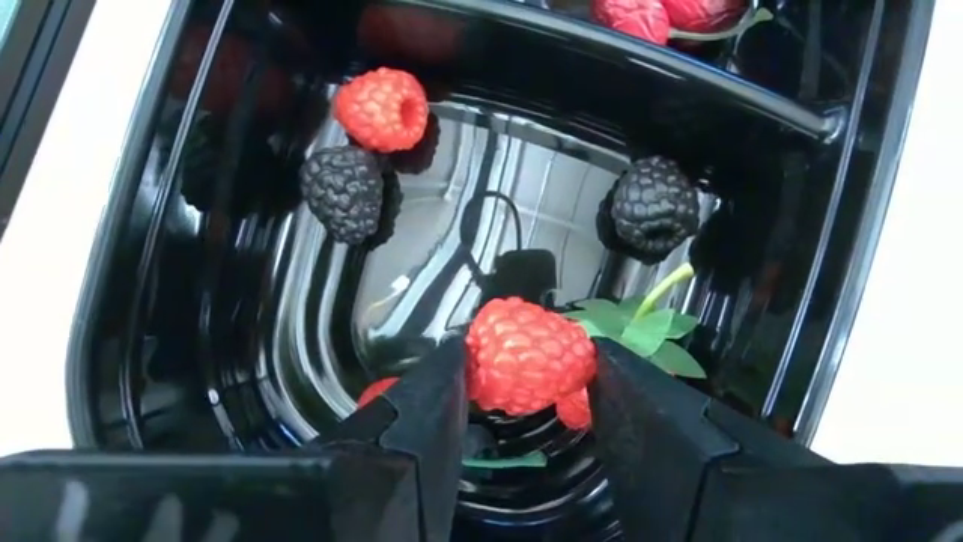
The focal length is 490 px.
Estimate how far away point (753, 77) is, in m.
0.140
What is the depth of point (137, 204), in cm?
10.8
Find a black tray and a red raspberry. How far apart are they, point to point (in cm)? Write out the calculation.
Black tray: at (136, 301), depth: about 11.0 cm
Red raspberry: at (525, 357), depth: about 9.2 cm
Gap across the image: about 8.8 cm
Depth gap = 11.0 - 9.2 = 1.8 cm
Total distance = sqrt(gap across the image^2 + depth gap^2) = sqrt(8.8^2 + 1.8^2) = 9.0 cm
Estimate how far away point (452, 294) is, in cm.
14.6
